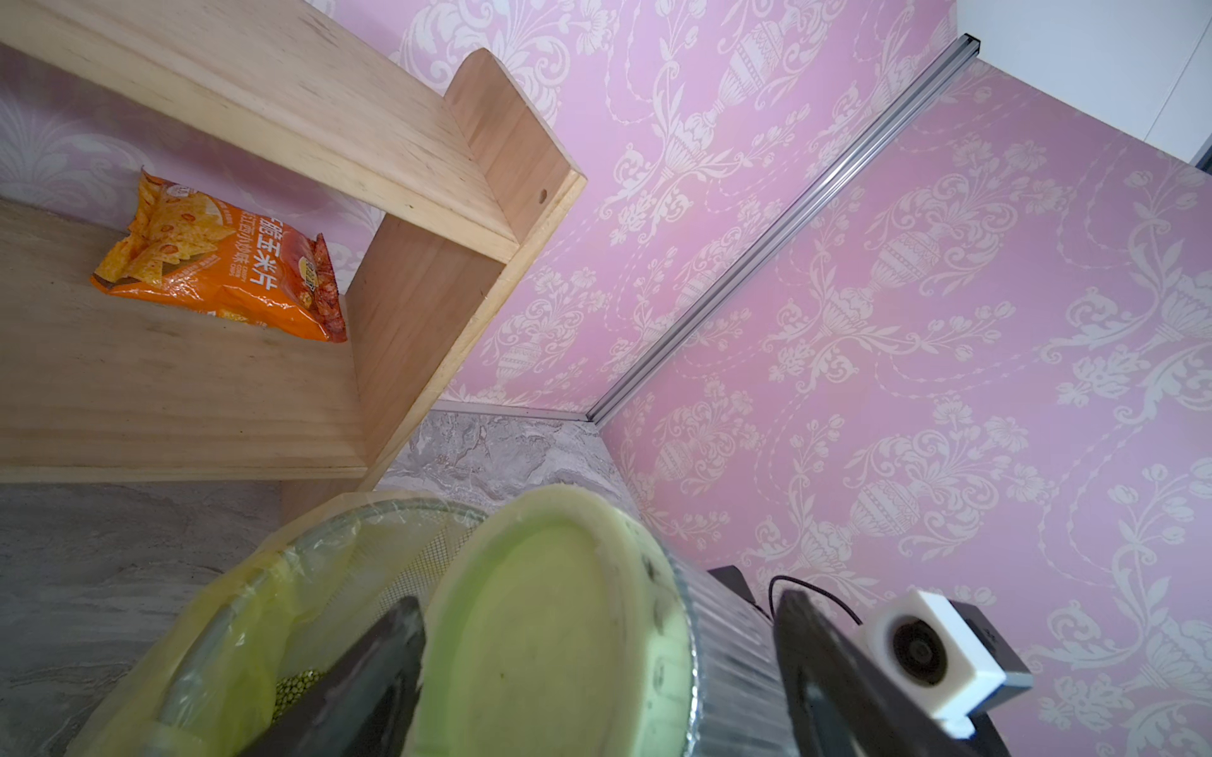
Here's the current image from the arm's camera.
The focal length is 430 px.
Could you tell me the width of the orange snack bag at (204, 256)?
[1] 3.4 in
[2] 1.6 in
1
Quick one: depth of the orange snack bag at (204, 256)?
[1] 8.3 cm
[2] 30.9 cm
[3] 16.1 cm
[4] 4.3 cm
2
